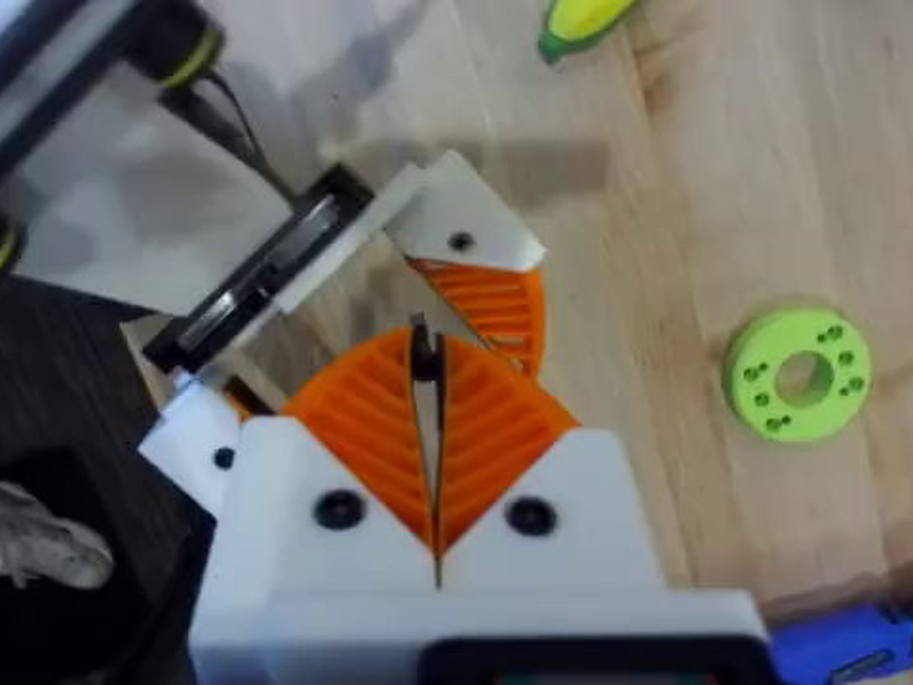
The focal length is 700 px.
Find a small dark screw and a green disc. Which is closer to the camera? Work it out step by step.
Small dark screw: at (337, 512), depth ≈ 14.1 cm
Green disc: at (799, 415), depth ≈ 44.8 cm
Depths: 14.1 < 44.8
Closer to the camera: small dark screw
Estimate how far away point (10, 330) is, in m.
1.35
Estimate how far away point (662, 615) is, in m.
0.11
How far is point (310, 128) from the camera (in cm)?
42.2
